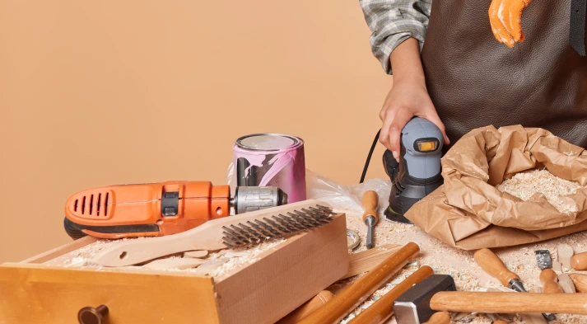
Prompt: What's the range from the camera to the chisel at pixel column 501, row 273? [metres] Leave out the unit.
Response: 1.37

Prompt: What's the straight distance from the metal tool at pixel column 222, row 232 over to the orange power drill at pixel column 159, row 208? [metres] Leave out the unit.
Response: 0.10

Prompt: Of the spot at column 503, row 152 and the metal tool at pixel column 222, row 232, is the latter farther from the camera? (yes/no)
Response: no

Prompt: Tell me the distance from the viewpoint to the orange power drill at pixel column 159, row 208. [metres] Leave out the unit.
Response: 1.29

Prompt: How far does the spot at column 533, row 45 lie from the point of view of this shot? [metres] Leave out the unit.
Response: 1.64

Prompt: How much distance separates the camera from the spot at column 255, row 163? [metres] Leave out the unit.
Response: 1.52

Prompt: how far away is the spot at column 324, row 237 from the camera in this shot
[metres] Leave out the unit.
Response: 1.31

